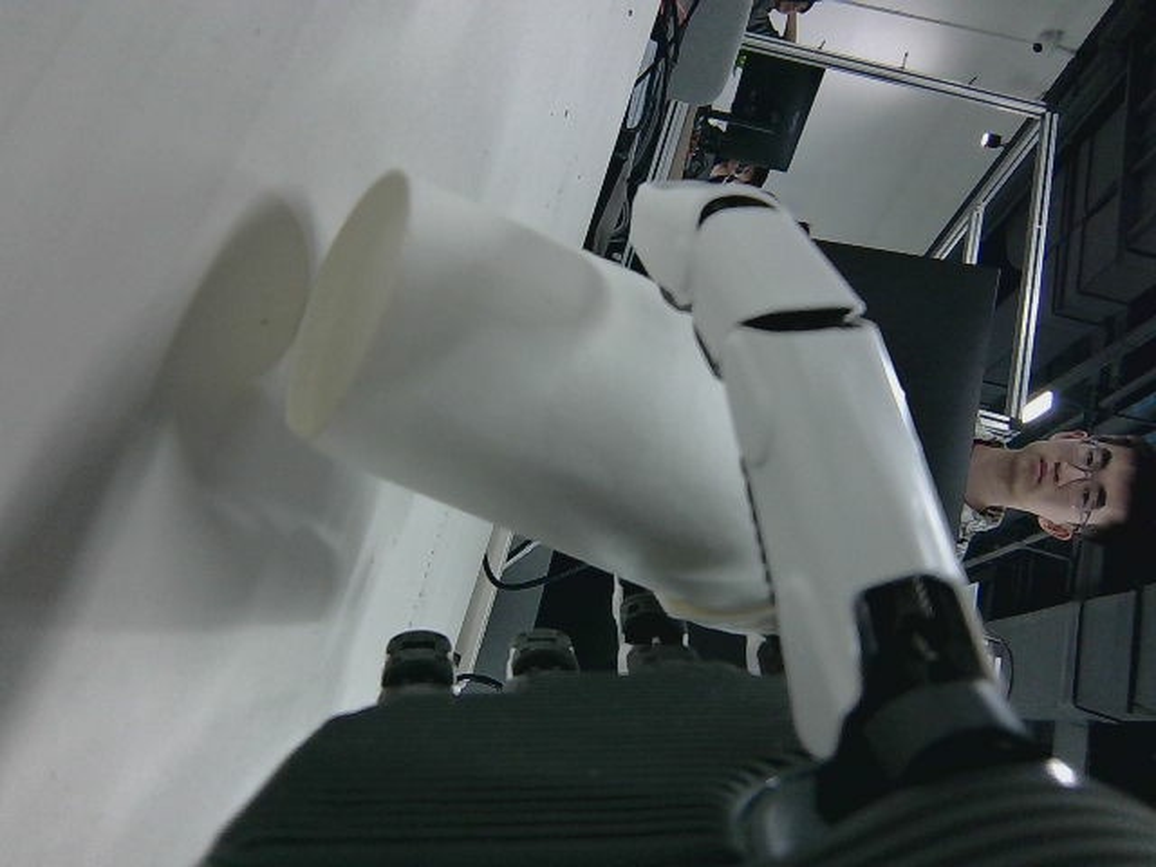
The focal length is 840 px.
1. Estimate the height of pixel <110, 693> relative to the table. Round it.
approximately 0 cm
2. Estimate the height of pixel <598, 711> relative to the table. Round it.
approximately 8 cm
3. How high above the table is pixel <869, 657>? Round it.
approximately 10 cm
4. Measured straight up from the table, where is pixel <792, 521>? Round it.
approximately 10 cm
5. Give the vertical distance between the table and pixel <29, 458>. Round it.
approximately 0 cm
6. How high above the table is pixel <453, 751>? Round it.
approximately 7 cm
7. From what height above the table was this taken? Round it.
approximately 8 cm
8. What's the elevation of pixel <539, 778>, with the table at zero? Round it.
approximately 8 cm
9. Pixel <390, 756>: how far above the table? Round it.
approximately 6 cm
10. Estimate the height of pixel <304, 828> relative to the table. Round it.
approximately 5 cm
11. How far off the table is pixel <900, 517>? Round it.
approximately 11 cm
